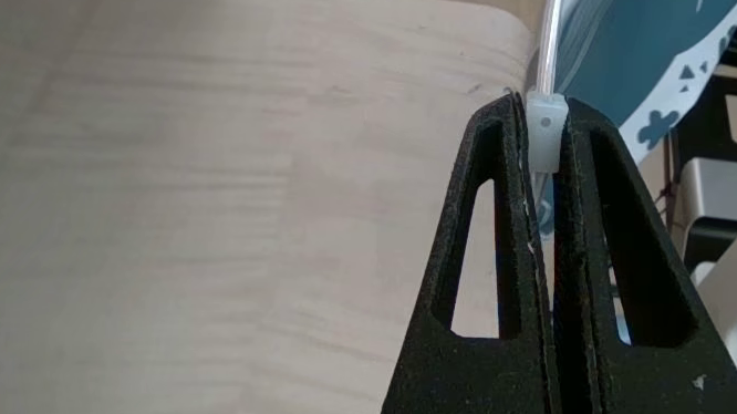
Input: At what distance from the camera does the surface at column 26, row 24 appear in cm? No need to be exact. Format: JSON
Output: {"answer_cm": 41}
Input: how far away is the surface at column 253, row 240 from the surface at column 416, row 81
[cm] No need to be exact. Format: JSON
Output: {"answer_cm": 13}
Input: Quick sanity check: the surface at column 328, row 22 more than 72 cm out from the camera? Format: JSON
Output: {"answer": false}
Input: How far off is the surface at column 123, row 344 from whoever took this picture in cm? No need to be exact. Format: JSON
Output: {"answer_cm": 32}
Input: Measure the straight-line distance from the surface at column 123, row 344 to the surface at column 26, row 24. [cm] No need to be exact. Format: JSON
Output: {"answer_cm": 20}
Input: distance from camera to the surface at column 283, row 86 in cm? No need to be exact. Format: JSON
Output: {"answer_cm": 39}
